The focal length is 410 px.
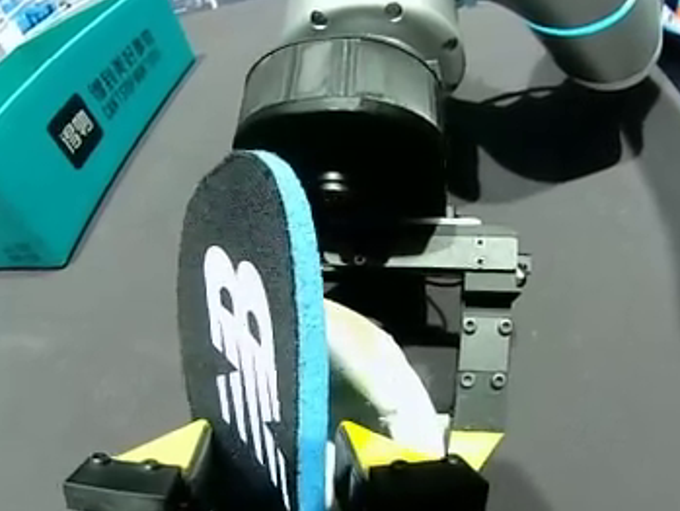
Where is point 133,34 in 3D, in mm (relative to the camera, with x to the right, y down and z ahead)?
(-222, -252, 371)

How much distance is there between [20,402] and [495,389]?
314 mm

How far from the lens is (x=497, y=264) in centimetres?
14.2

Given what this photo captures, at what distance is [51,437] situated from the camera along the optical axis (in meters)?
0.207

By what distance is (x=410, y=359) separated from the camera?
21.1 centimetres

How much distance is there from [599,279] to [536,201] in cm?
7.0

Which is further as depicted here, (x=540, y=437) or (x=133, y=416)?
(x=133, y=416)

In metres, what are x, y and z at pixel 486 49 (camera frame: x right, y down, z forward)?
(0.166, -0.227, 0.397)

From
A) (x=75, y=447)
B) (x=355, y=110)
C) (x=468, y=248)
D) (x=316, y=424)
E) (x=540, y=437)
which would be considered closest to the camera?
(x=316, y=424)

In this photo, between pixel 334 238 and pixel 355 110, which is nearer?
pixel 355 110

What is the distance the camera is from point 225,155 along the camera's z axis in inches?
13.79

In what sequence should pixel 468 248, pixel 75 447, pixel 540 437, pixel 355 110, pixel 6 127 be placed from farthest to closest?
pixel 6 127 > pixel 75 447 > pixel 540 437 > pixel 468 248 > pixel 355 110

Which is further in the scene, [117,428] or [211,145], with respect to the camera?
[211,145]

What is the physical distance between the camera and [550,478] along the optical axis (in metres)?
0.159

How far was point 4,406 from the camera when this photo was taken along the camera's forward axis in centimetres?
22.5

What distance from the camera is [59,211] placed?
0.293m

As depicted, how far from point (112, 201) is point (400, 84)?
0.331 metres

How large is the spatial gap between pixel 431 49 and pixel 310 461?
0.574 ft

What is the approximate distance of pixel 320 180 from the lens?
0.120 meters

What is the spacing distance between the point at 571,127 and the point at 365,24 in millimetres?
231

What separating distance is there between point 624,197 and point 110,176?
0.449 metres

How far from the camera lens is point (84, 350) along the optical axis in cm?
24.7

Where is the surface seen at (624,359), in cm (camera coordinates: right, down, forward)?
(16.1, 5.4, 18.5)
